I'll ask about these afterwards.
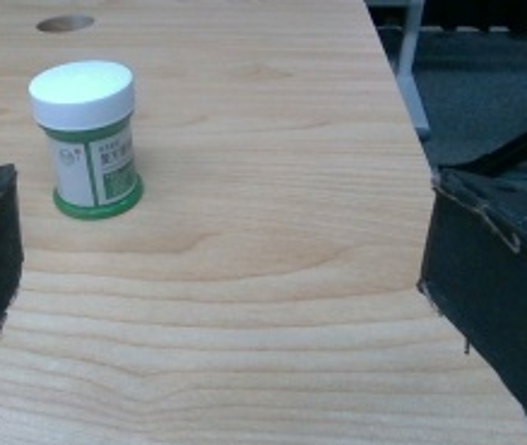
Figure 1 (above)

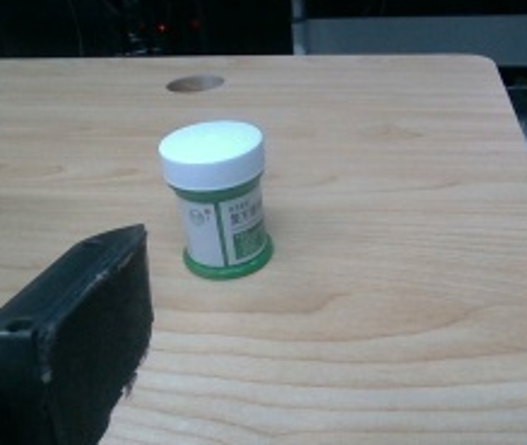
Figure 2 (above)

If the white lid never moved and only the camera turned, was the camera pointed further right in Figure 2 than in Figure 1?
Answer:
no
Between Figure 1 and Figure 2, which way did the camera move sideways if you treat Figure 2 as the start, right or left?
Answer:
right
